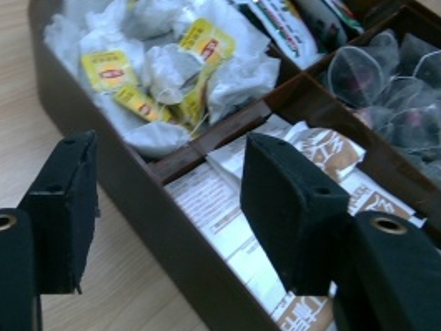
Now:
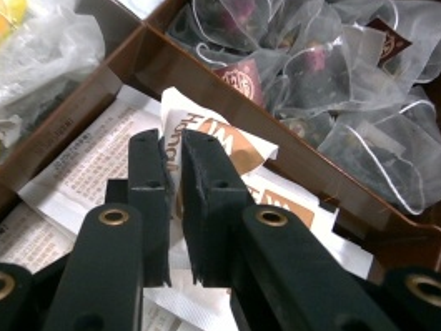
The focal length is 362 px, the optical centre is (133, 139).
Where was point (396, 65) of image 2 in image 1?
out of view
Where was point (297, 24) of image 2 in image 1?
[400, 96]
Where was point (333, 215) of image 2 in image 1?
[421, 221]
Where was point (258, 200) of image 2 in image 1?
[367, 194]
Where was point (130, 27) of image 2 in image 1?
[293, 73]
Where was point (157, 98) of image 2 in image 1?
[293, 127]
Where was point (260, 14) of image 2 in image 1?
[375, 85]
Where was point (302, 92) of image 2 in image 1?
[402, 137]
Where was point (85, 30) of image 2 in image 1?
[271, 67]
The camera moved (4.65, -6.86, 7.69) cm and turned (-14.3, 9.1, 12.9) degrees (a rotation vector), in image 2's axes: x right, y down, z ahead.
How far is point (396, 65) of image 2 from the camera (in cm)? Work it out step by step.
Same point in image 1: out of view, so can't triangulate
Estimated depth ≈ 15.6 cm
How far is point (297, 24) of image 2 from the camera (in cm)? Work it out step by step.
Same point in image 1: (400, 96)
Lens distortion: small
Corrected for the turn = (400, 96) rotated by (14.3, -9.1, -12.9) degrees = (312, -44)
Disparity in y = -44 - 24 = -68 px
Pixels from centre = -44 - 139 = -183 px
Depth = (focal length × move down - pixels from centre × move ahead) / disparity = (362 × (-6.86) - (-183) × 7.69) / (-68) = (-2483.32 - (-1407.27)) / (-68) = -1076.05 / (-68) = 15.8 cm
